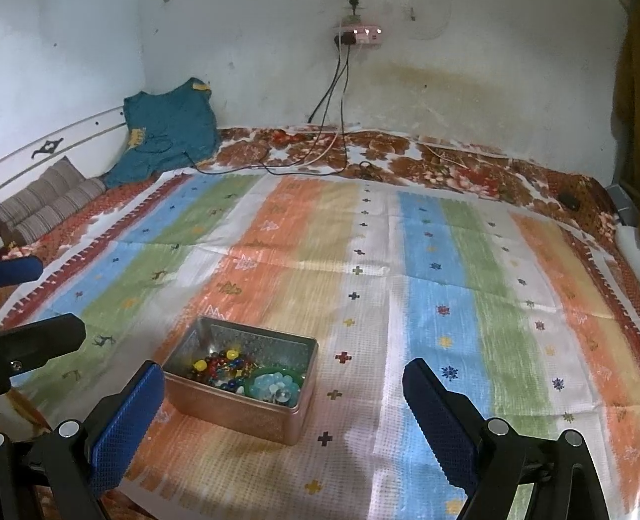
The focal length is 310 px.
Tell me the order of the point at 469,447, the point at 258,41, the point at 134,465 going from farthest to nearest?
1. the point at 258,41
2. the point at 134,465
3. the point at 469,447

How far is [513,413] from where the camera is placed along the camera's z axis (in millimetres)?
287

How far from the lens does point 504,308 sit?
0.444 meters

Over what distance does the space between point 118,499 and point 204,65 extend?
1413 millimetres

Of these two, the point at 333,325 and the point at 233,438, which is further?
the point at 333,325

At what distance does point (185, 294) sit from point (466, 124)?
1.090 metres

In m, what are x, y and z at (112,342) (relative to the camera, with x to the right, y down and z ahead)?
(-0.286, 0.112, 0.343)

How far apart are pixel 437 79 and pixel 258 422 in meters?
1.155

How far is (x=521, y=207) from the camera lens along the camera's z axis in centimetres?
79.9

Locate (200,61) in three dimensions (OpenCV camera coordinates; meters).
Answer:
(-0.485, -0.870, 1.047)

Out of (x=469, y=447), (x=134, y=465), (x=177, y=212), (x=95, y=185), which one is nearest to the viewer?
(x=469, y=447)

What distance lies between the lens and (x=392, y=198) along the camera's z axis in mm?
757

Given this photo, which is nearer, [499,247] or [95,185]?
[499,247]

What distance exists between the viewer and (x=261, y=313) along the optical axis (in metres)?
0.423

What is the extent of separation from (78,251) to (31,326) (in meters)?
0.621

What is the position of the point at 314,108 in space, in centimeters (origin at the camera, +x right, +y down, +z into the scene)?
(-0.8, -59.1, 109.0)

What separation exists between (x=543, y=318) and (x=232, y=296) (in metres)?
0.529

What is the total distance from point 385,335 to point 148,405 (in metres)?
0.346

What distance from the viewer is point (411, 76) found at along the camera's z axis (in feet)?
3.067

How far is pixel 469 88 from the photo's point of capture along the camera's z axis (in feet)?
2.948

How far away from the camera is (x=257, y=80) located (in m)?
1.065

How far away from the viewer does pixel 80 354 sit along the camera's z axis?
0.317 metres

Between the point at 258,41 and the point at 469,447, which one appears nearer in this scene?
the point at 469,447
